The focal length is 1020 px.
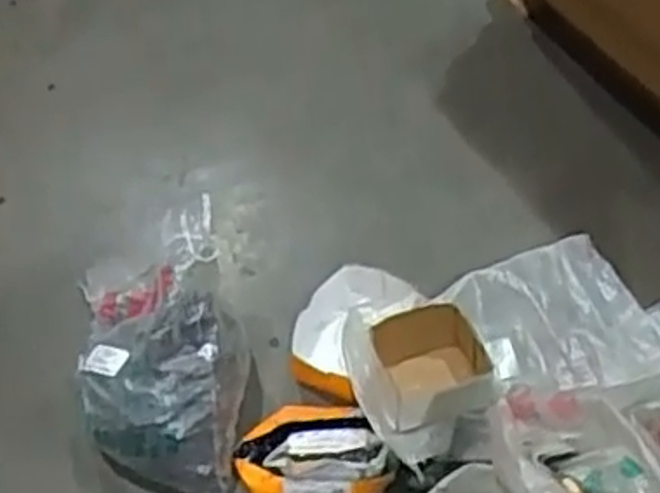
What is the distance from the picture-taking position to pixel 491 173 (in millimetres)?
1631

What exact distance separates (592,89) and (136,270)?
759mm

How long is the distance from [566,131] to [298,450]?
0.665 metres

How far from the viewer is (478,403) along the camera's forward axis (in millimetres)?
1301

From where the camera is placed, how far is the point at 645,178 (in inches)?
62.85

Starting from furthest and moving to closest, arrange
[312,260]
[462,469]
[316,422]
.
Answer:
[312,260] → [316,422] → [462,469]

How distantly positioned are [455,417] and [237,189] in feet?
1.886

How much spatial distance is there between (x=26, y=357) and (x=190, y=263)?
0.327 metres

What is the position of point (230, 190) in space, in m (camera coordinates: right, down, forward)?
(-0.161, -0.090, 1.660)

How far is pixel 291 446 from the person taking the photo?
1.343 meters

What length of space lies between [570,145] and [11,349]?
2.950 ft

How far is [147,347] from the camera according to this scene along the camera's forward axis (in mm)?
1299

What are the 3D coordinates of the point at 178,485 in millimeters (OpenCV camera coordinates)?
(-198, 312, 1343)

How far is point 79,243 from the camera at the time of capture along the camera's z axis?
61.49 inches

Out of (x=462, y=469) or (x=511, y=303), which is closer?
(x=462, y=469)

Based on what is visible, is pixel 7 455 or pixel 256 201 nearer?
pixel 7 455

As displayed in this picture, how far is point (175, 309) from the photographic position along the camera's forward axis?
51.91 inches

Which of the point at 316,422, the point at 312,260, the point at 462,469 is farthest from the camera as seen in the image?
the point at 312,260

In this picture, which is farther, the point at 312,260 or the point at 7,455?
the point at 312,260

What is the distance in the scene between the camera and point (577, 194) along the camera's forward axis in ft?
5.256

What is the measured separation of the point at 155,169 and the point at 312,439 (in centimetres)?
51.9

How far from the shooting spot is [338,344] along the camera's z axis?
1.426m

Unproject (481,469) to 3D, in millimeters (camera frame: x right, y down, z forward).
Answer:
(183, 269, 1231)
